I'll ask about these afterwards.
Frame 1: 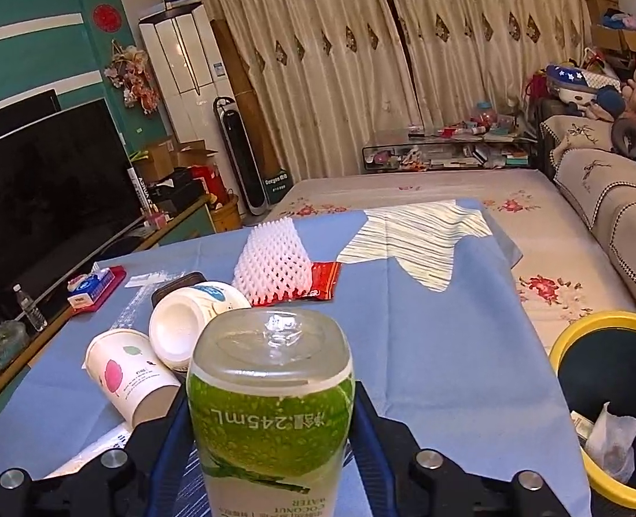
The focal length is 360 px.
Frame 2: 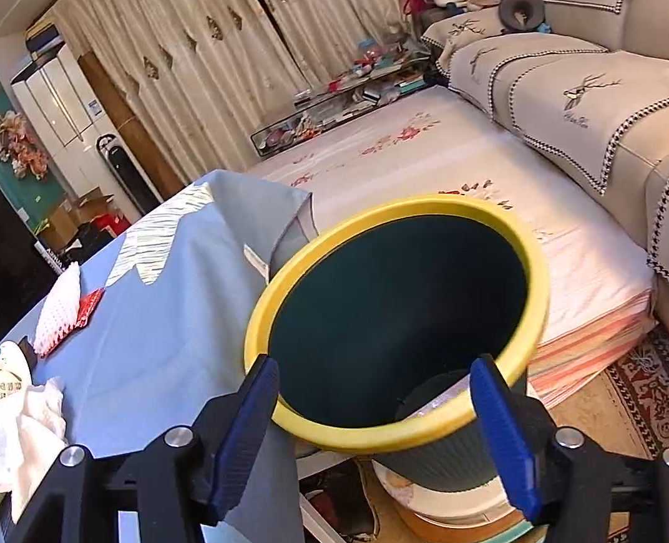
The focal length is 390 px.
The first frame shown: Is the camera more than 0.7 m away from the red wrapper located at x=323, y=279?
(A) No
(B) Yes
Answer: (A) No
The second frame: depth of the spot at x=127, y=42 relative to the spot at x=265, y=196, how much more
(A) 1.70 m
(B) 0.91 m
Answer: (A) 1.70 m
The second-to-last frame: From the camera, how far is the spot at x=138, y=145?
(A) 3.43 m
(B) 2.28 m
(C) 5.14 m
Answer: (B) 2.28 m
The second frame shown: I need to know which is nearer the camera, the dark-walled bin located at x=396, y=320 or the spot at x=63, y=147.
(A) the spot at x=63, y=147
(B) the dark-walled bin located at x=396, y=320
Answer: (B) the dark-walled bin located at x=396, y=320
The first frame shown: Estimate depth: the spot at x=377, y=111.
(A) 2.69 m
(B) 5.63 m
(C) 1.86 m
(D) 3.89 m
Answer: (A) 2.69 m
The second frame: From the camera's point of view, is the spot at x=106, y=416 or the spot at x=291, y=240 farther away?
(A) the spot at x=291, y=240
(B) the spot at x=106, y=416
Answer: (A) the spot at x=291, y=240
